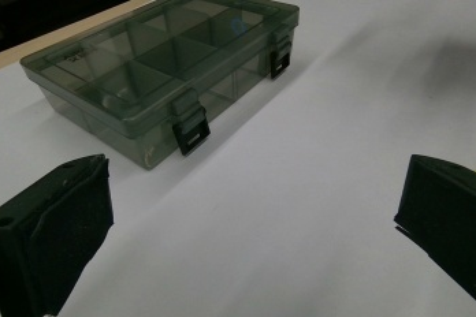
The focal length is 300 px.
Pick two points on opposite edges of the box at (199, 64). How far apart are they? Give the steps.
True span ≈ 20.9 cm
Edges: (71, 120), (297, 22)
Apparent span = √((297 - 71)² + (120 - 22)²) = 246 px
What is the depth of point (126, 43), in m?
0.282
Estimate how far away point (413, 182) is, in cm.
7.4
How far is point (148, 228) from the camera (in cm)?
17.1
